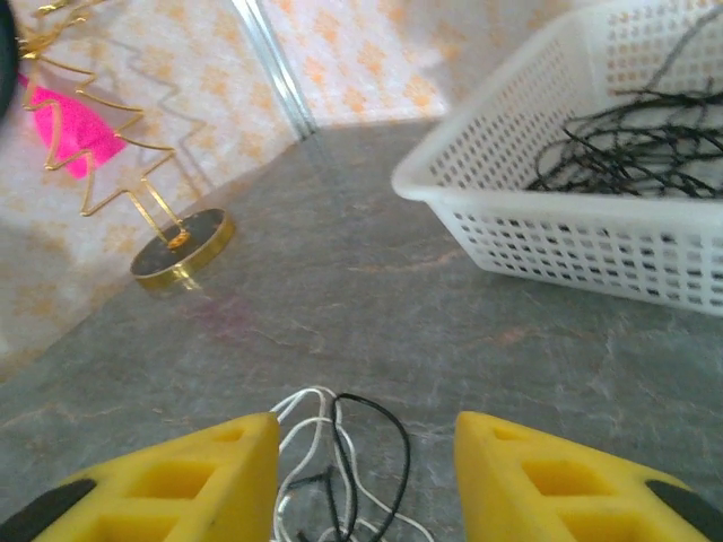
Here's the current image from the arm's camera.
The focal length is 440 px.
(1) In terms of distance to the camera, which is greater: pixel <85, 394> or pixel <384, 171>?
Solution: pixel <384, 171>
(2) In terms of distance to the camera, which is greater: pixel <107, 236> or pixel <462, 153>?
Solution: pixel <107, 236>
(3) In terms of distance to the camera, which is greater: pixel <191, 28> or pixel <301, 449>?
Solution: pixel <191, 28>
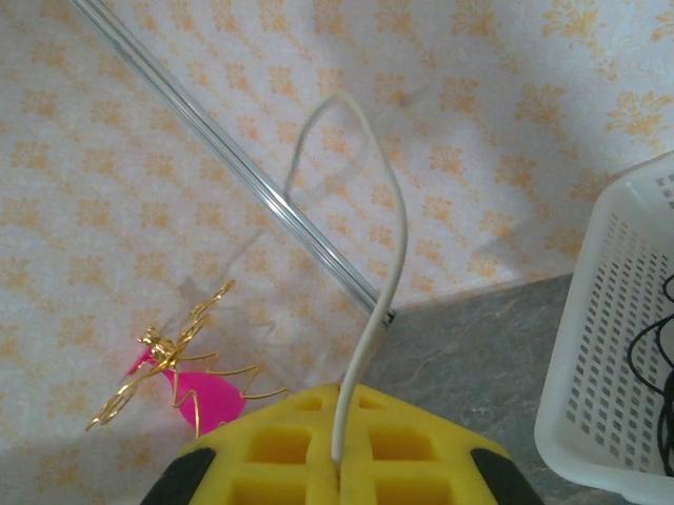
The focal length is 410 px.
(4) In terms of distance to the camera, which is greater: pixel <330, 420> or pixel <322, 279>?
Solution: pixel <322, 279>
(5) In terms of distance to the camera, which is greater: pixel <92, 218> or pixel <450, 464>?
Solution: pixel <92, 218>
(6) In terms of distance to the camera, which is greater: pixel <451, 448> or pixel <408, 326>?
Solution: pixel <408, 326>
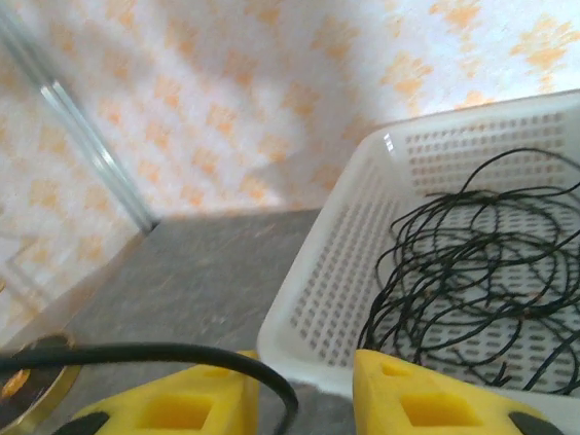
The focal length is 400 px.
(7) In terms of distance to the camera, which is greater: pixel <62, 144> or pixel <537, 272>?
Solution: pixel <62, 144>
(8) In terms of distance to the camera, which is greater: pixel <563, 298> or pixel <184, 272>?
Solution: pixel <184, 272>
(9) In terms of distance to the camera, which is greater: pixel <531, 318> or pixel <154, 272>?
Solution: pixel <154, 272>
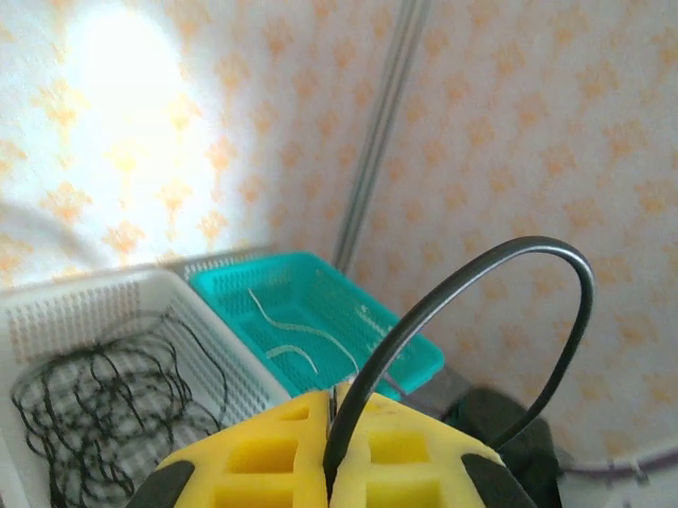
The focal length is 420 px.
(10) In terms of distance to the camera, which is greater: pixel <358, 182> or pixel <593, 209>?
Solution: pixel <358, 182>
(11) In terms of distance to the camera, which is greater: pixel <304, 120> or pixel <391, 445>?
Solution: pixel <304, 120>
